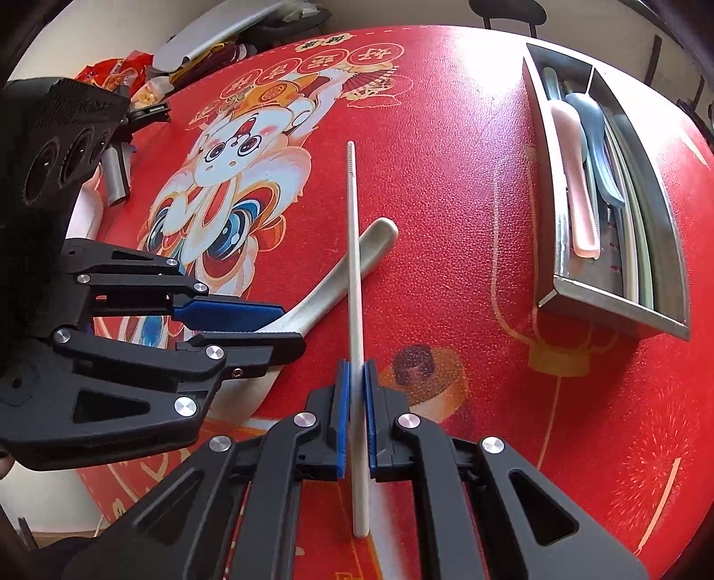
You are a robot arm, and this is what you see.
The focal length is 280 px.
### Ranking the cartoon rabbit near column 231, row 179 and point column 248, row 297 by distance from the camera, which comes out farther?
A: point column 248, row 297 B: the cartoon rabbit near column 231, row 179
B

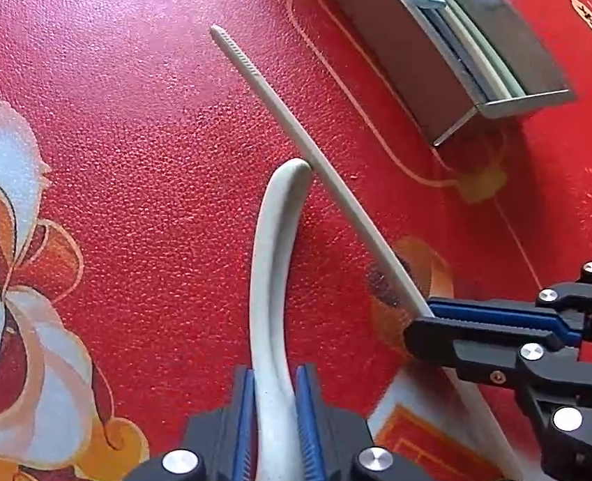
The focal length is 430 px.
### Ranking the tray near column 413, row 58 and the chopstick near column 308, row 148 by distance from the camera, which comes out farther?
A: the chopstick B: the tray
B

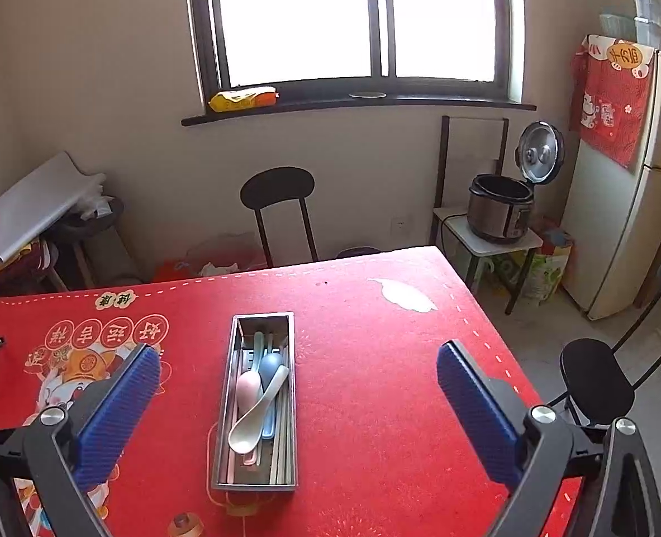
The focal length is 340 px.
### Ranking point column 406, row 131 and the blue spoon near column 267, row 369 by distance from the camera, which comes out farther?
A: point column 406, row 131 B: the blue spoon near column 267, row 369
A

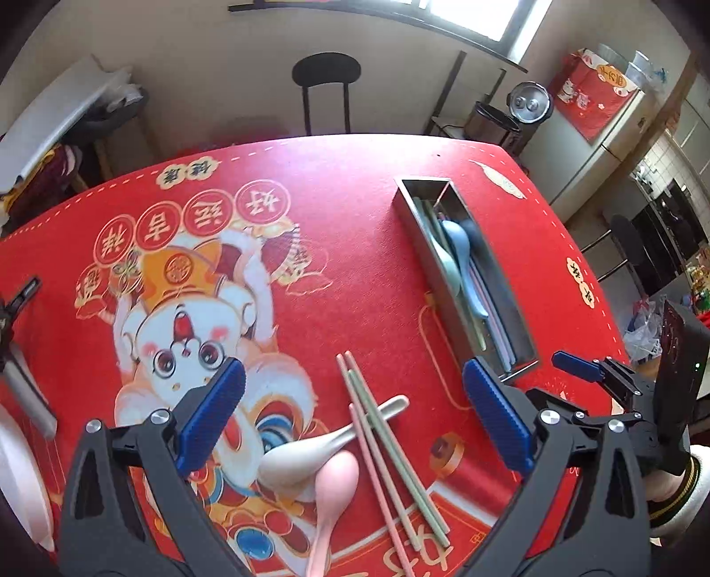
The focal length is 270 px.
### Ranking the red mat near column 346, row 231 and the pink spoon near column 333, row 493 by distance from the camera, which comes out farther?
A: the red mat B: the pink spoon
A

